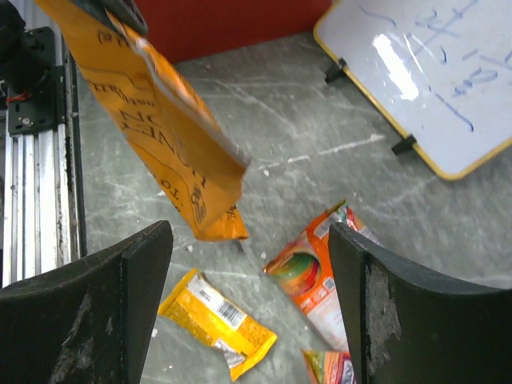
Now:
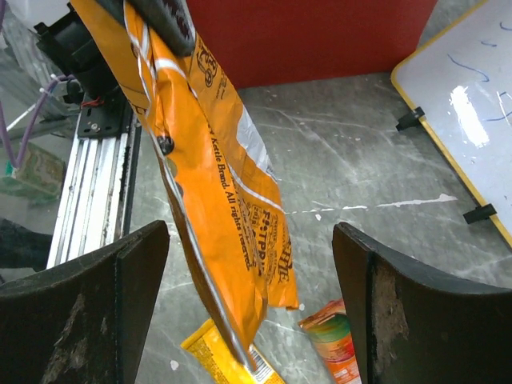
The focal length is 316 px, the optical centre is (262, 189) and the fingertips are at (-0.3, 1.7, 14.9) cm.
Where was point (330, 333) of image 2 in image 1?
[291, 271]
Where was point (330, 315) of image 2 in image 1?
[289, 256]
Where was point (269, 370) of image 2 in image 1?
[242, 314]
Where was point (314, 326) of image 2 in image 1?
[276, 268]
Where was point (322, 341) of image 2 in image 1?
[285, 280]
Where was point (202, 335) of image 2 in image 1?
[175, 298]
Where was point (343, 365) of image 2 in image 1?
[307, 295]
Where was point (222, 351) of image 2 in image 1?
[196, 308]
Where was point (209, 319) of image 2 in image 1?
[179, 283]
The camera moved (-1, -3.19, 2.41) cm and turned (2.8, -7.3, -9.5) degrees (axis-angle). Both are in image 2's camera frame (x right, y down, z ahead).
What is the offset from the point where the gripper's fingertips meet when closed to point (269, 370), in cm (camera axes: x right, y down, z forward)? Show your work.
Match in image 1: (242, 314)
Lens distortion: small
Without the rotation = (242, 314) rotated by (-2.8, 7.3, 9.5) degrees = (260, 330)
Parallax in y = 330 - 370 = -40 px
Pixels from centre = 330 - 189 = 141 px
Depth = (focal length * move down - pixels from centre * move ahead) / parallax = (316 * (-3.19) - 141 * 2.41) / (-40) = (-1008.04 - 339.81) / (-40) = -1347.85 / (-40) = 33.7 cm
Right of the camera = (x - centre x) * depth / focal length = (269 - 262) * 33.7 / 316 = 0.7 cm
Down from the camera = (y - centre y) * depth / focal length = (370 - 189) * 33.7 / 316 = 19.3 cm
Offset = (right, down, depth) - fingertips = (0.7, 19.3, 33.7) - (-0.3, 1.7, 14.9) = (1.0, 17.6, 18.8) cm
Would closing now pinch that exact spot? no
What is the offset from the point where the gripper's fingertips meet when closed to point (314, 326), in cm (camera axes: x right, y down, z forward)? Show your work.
Match in image 1: (276, 268)
Lens distortion: small
Without the rotation = (276, 268) rotated by (-2.8, 7.3, 9.5) degrees = (302, 290)
Parallax in y = 290 - 326 = -36 px
Pixels from centre = 290 - 189 = 101 px
Depth = (focal length * move down - pixels from centre * move ahead) / parallax = (316 * (-3.19) - 101 * 2.41) / (-36) = (-1008.04 - 243.41) / (-36) = -1251.45 / (-36) = 34.8 cm
Right of the camera = (x - centre x) * depth / focal length = (314 - 262) * 34.8 / 316 = 5.7 cm
Down from the camera = (y - centre y) * depth / focal length = (326 - 189) * 34.8 / 316 = 15.1 cm
Offset = (right, down, depth) - fingertips = (5.7, 15.1, 34.8) - (-0.3, 1.7, 14.9) = (6.0, 13.4, 19.9) cm
Would closing now pinch that exact spot? no
